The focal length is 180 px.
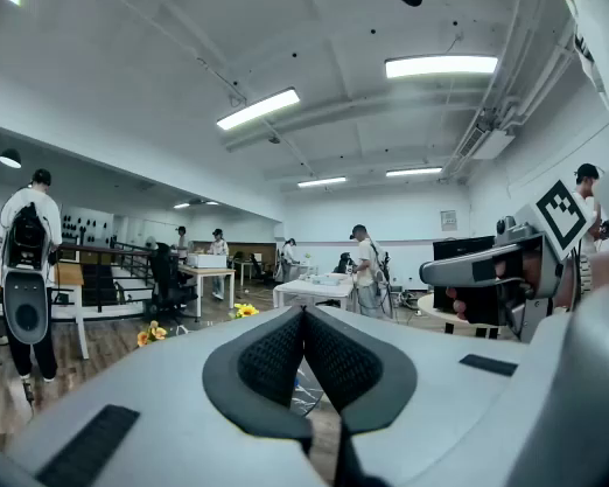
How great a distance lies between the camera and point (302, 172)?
4.868m

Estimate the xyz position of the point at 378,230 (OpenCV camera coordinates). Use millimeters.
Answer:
(2220, -354, 5064)

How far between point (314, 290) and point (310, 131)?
3239 millimetres

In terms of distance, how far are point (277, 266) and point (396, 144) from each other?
202.31 inches

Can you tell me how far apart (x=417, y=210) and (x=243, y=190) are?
5031 millimetres

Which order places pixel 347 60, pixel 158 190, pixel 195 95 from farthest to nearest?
pixel 158 190 > pixel 195 95 > pixel 347 60

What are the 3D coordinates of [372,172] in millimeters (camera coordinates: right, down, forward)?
(2064, -2098, 4817)

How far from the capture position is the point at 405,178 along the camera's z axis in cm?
464.1

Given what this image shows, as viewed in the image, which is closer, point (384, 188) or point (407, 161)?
point (407, 161)

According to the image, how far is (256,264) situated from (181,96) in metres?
4.849

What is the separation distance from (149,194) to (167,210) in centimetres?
72.9

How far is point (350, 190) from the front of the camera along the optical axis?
5418mm

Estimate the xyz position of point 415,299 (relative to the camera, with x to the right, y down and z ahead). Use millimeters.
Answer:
(2647, 1396, 3811)

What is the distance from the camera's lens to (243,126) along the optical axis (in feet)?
10.347

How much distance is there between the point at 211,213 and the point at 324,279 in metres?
5.336

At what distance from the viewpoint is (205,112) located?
8.607 feet

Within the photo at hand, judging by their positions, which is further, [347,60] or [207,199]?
[207,199]

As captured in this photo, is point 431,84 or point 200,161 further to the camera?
point 200,161

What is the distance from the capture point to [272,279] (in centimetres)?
589.5

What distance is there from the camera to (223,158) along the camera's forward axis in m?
3.672

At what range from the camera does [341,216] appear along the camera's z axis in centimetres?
550.1

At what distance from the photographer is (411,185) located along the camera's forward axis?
4.747m

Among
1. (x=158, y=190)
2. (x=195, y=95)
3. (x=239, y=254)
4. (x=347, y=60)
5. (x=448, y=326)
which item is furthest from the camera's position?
(x=239, y=254)
